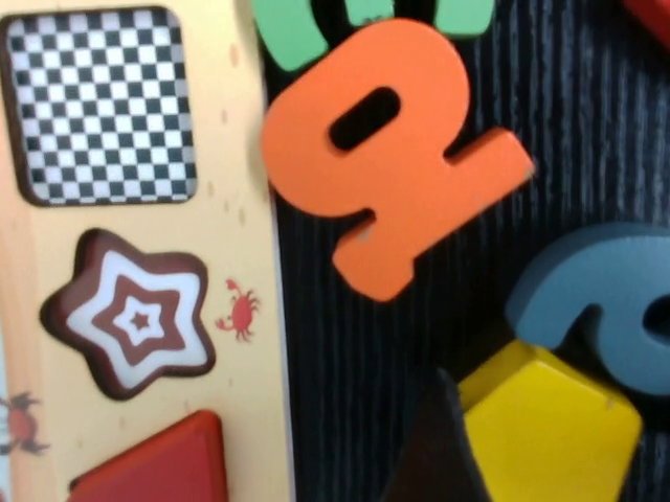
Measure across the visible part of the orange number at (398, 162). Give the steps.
True size ≈ 3.6 cm
Endpoints: (317, 64), (454, 230)
Size in pixels = √((454 − 317)² + (230 − 64)²) = 215 px
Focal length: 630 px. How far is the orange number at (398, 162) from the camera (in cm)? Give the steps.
Distance = focal length × true size / size in pixels = 630 × 3.6 / 215 = 10.5 cm
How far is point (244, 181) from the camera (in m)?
0.116
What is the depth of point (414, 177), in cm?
10.9
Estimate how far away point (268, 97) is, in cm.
11.4
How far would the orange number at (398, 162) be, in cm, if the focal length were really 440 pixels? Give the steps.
Distance = focal length × true size / size in pixels = 440 × 3.6 / 215 = 7.4 cm
